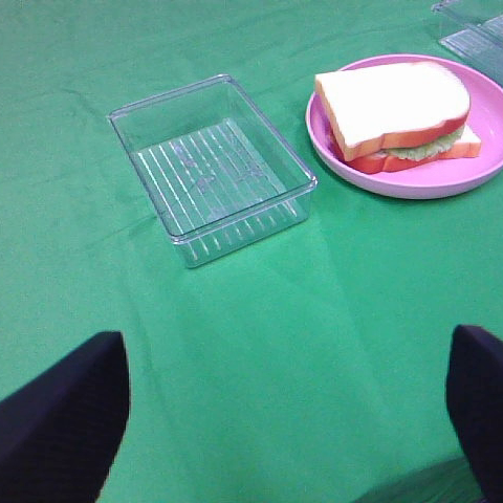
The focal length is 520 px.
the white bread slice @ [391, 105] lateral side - Right.
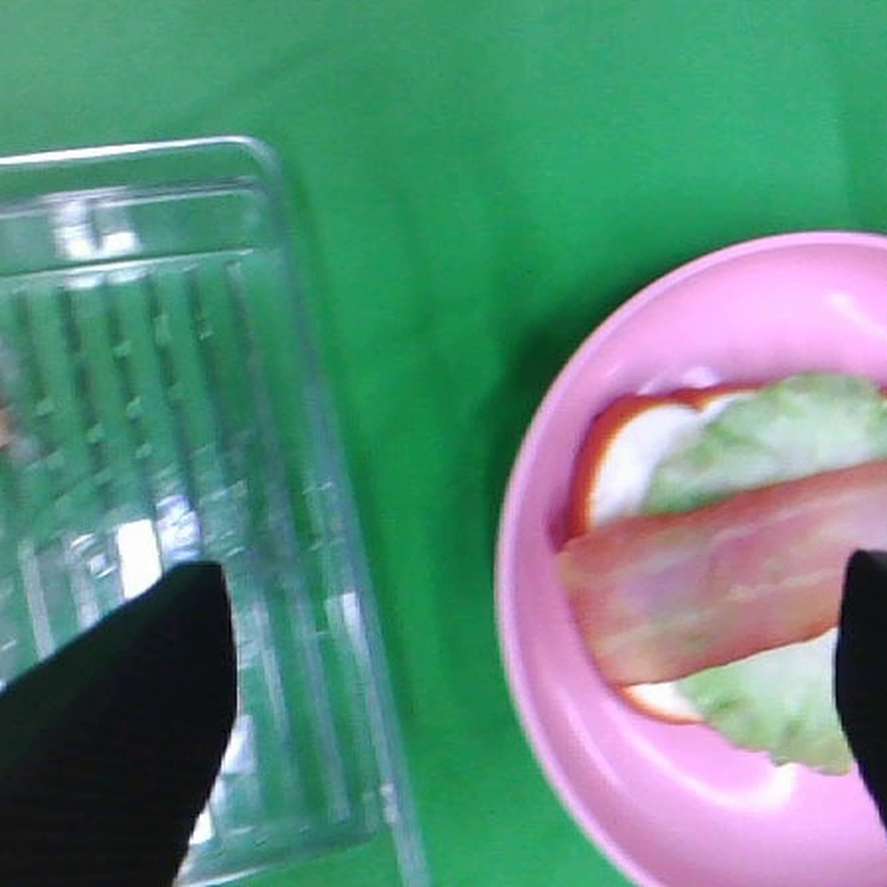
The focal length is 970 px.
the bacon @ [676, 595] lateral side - Right.
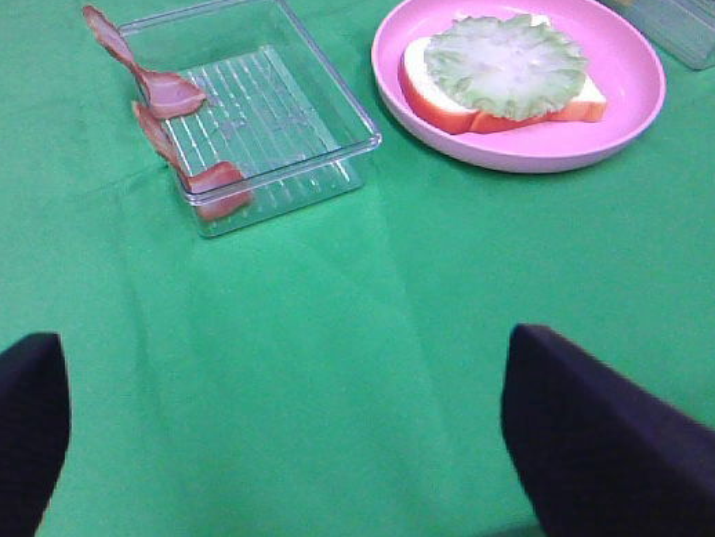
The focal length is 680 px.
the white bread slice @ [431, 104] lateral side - Right.
